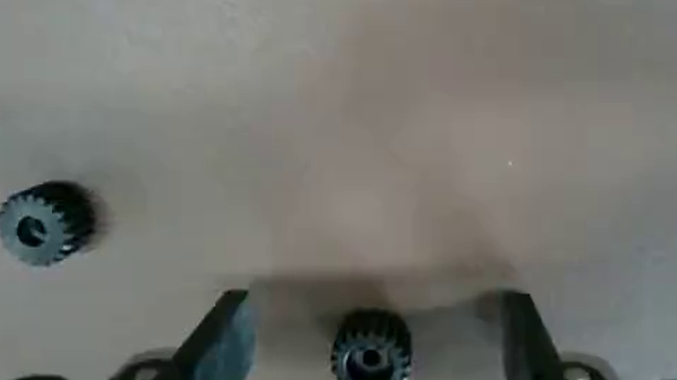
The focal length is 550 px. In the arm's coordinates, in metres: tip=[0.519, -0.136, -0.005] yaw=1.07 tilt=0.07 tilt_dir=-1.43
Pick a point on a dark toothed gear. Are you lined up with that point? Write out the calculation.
Dark toothed gear: at (370, 349)
Spot straight below the gripper: (380, 310)
Error right in the picture ~ -0.001 m
Error up in the picture ~ -0.006 m
Picture right, in the arm's axes = (cos(yaw), sin(yaw)) = (cos(1.07), sin(1.07)) = (0.480, 0.877)
Picture up, in the arm's axes = (-sin(yaw), cos(yaw)) = (-0.877, 0.480)
Move = error right * picture right + error up * picture up = -0.001 * (0.480, 0.877) + (-0.006) * (-0.877, 0.480) = (0.005, -0.004) m
New position = tip + move = (0.519, -0.136) + (0.005, -0.004) = (0.524, -0.140) m
Length of the move = sqrt(0.005**2 + (-0.004)**2) = 0.006 m
Lined up (within 0.02 m)? 0.006 < 0.02, so yes
